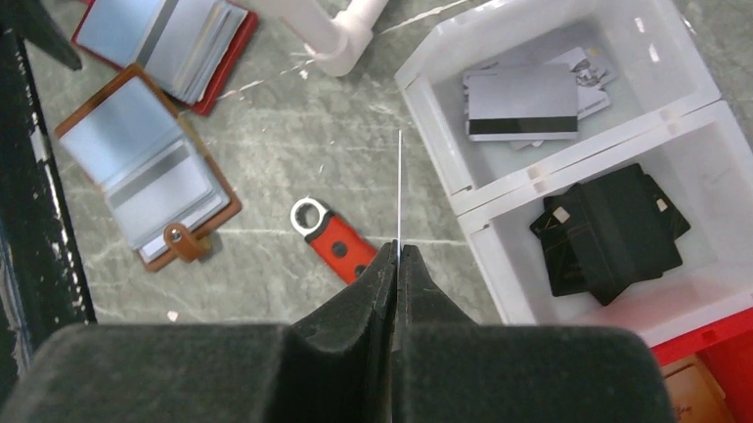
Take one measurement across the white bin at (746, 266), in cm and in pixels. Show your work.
True size ≈ 12.0 cm
Opposite edges: (596, 155), (676, 336)
Apparent size = √((676 − 596)² + (336 − 155)²) = 198 px
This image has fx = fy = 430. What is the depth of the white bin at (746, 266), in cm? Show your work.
Distance from the camera = focal length × true size / apparent size = 430 × 12.0 / 198 = 26.1 cm
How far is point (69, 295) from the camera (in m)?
0.387
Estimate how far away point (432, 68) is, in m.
0.321
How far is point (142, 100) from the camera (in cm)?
36.4
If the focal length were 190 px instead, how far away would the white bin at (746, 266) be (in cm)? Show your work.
Distance from the camera = focal length × true size / apparent size = 190 × 12.0 / 198 = 11.5 cm
